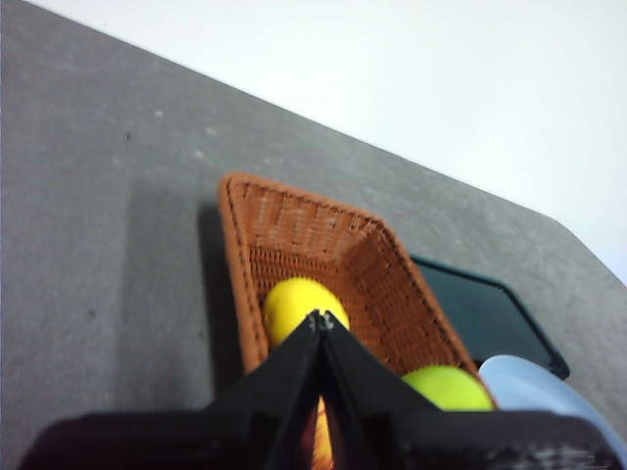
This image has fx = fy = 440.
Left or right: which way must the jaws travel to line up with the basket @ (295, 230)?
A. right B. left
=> B
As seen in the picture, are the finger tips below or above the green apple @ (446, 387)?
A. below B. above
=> B
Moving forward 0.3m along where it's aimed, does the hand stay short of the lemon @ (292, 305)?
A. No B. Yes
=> A
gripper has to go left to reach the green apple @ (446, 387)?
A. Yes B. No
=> B
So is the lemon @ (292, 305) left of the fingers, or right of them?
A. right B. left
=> B
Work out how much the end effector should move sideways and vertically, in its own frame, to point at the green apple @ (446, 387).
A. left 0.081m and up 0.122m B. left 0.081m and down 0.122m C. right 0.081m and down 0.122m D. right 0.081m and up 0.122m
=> C
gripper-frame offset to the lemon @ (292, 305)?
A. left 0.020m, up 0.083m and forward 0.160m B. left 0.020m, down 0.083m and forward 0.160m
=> B
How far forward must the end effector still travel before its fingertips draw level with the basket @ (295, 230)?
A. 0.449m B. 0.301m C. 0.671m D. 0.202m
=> B
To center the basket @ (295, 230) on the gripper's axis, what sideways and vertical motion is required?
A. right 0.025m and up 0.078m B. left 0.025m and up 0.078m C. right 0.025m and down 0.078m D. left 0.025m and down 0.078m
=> D
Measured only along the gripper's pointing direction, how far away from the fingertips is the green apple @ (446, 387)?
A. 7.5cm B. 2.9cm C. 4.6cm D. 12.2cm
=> D
